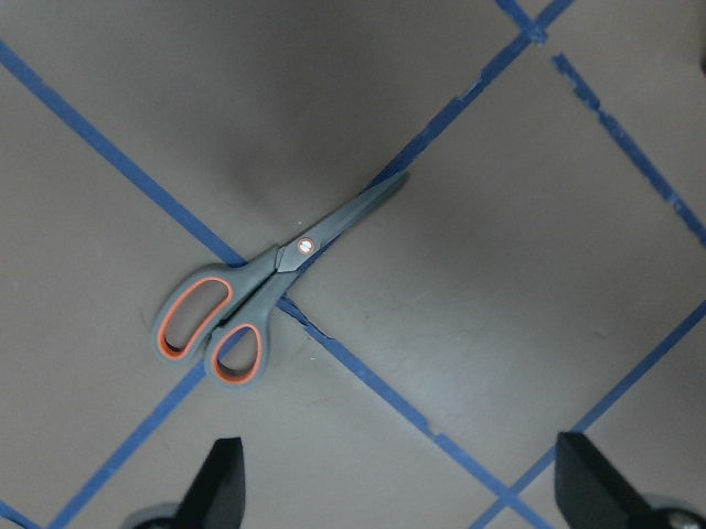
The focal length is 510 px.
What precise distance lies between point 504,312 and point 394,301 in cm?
7.7

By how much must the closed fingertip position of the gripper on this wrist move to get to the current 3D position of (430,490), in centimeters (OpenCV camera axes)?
(4.1, 10.6, 20.8)

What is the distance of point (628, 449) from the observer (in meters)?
0.38

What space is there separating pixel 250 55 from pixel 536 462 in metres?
0.34

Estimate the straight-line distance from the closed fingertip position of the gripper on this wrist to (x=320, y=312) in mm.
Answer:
179

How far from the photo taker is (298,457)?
352 mm

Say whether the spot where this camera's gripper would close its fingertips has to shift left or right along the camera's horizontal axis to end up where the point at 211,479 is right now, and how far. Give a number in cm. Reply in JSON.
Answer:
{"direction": "left", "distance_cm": 4.7}

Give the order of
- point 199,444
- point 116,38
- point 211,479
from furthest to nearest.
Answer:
point 199,444 > point 116,38 > point 211,479

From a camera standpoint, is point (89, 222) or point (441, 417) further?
point (441, 417)

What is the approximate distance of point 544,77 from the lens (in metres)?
0.32

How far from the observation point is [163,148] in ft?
0.99

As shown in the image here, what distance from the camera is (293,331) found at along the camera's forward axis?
1.093ft

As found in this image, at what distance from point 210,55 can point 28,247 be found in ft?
0.52

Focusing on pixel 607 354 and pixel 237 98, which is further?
pixel 607 354

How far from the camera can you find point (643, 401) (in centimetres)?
37.4

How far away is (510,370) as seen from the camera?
1.171ft

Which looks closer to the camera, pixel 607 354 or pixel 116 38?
pixel 116 38

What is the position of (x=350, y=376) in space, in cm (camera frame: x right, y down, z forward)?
(-0.5, 7.6, 34.5)

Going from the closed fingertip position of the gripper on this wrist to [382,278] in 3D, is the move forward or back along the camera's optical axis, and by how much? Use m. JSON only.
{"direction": "forward", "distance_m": 0.173}

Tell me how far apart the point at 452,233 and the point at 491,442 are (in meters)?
0.16

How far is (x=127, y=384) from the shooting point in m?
0.33

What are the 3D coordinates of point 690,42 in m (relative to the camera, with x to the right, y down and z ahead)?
(0.213, -0.142, 0.326)

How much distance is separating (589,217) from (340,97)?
0.18 metres

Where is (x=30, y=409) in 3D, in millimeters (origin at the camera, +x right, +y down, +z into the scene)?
(-209, 93, 324)

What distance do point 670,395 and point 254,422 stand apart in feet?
0.99

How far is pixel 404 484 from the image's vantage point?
365 mm

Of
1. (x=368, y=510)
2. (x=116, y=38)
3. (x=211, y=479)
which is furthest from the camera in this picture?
(x=368, y=510)
